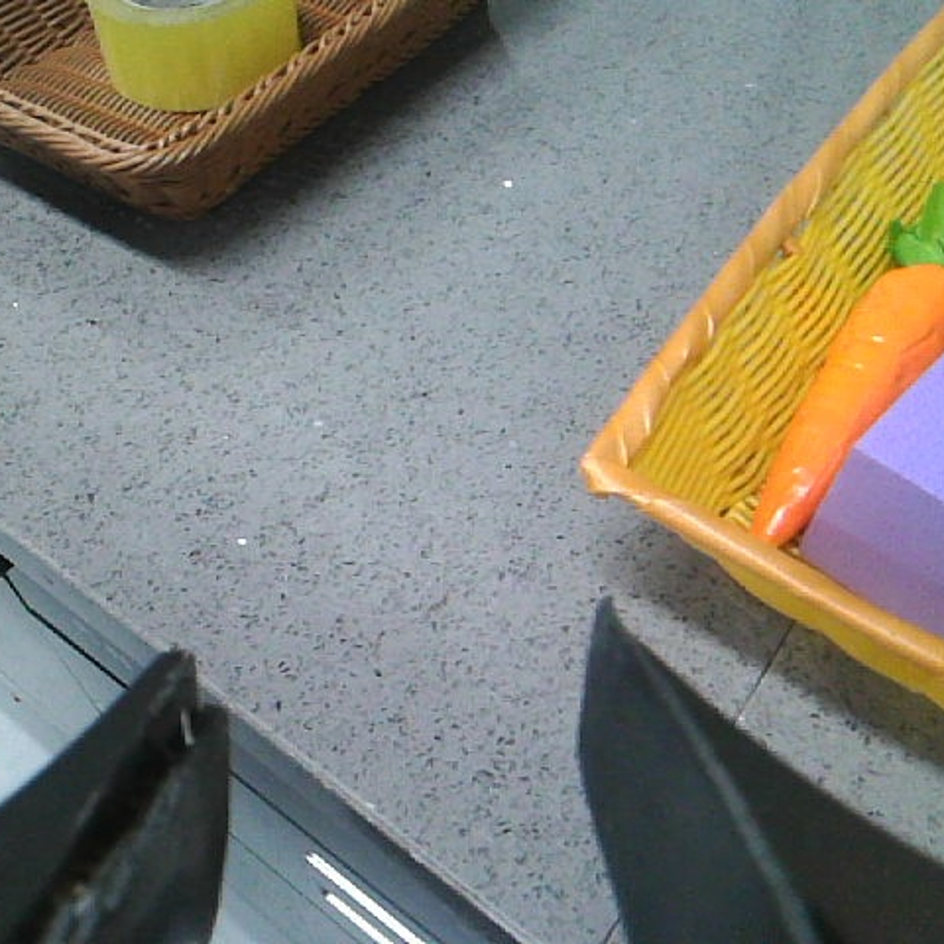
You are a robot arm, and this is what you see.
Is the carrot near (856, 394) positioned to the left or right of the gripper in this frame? Right
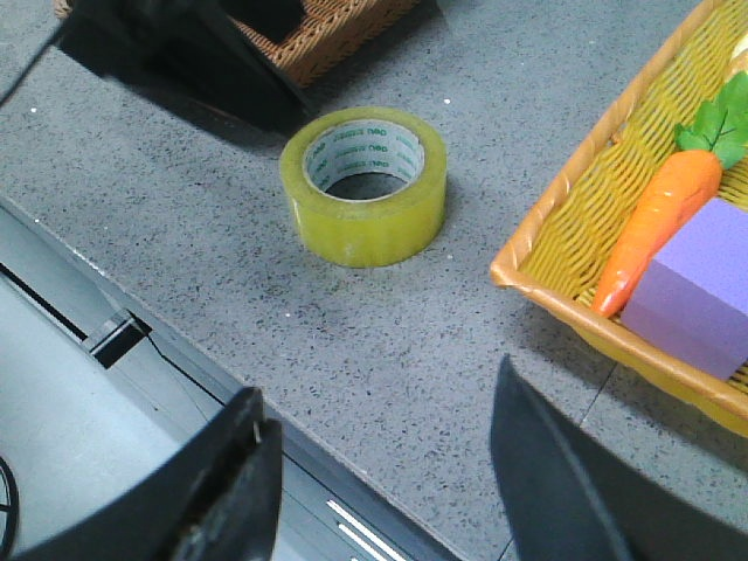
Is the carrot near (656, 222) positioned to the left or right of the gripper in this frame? Right
